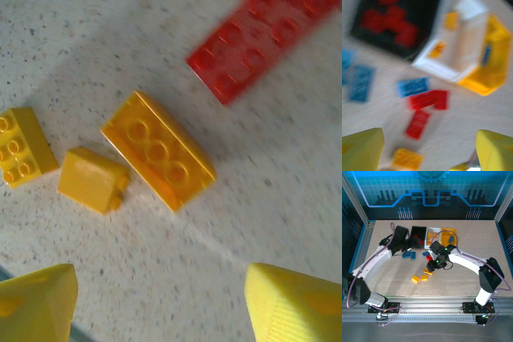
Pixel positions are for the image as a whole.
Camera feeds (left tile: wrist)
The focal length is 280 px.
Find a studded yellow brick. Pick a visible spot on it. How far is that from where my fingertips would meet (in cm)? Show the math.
Where the fingertips would meet: at (160, 277), depth ≈ 9.3 cm
Studded yellow brick: at (21, 146), depth ≈ 18.2 cm
Ahead = object depth − fingertip depth = 18.2 − 9.3 = 8.9 cm
Right of the fingertips ≈ -9.0 cm
Down from the fingertips ≈ -5.3 cm
Total distance = √(ahead² + right² + down²) = √(8.9² + (-9.0)² + (-5.3)²) = 13.7 cm
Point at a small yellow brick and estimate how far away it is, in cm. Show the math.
Location: (92, 180)
Opposite edges: (62, 167), (123, 194)
Apparent size = √((123 − 62)² + (194 − 167)²) = 67 px
True size ≈ 4.3 cm
Distance from the camera = focal length × true size ÷ apparent size = 280 × 4.3 ÷ 67 = 18.0 cm
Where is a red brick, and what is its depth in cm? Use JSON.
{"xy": [262, 43], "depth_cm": 12.5}
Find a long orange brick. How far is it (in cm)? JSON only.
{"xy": [156, 150], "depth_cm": 15.4}
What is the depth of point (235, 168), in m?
0.163
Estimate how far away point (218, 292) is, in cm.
18.6
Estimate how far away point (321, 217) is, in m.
0.155
